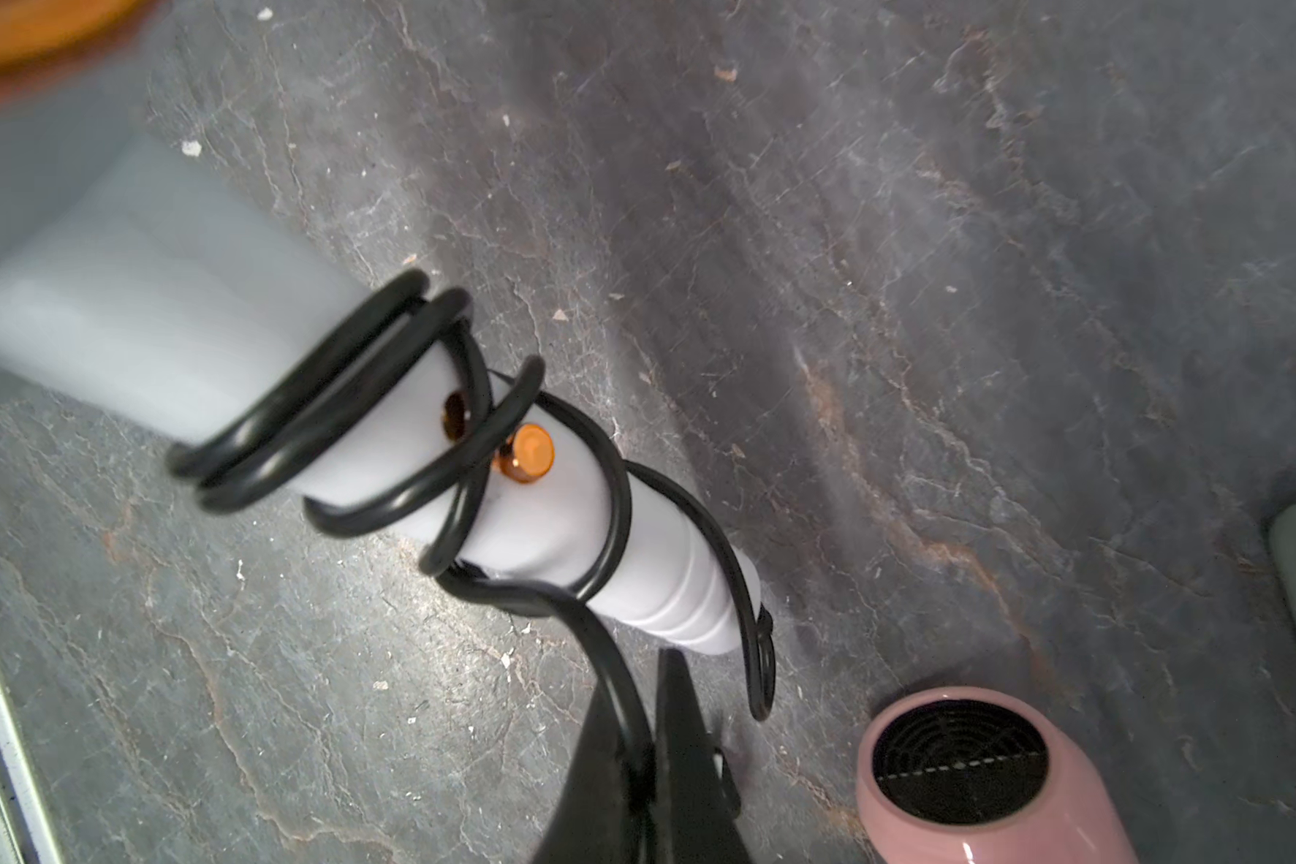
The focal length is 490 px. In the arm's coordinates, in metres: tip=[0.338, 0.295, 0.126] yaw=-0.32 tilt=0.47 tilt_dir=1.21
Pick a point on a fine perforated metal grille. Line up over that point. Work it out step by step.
Fine perforated metal grille: at (961, 753)
Going straight down, the gripper lands at: (629, 558)
Error right in the picture ≈ 0.114 m
Error up in the picture ≈ -0.054 m
Picture right, in the arm's axes = (cos(yaw), sin(yaw)) = (cos(-0.32), sin(-0.32)) = (0.949, -0.315)
Picture up, in the arm's axes = (-sin(yaw), cos(yaw)) = (0.315, 0.949)
Move = error right · picture right + error up · picture up = 0.114 · (0.949, -0.315) + (-0.054) · (0.315, 0.949) = (0.091, -0.087) m
New position = tip + move = (0.338, 0.295) + (0.091, -0.087) = (0.429, 0.208) m
Distance to move = √(0.091² + (-0.087)²) = 0.126 m
Lined up before moving (within 0.02 m)? 0.126 ≥ 0.02, so no
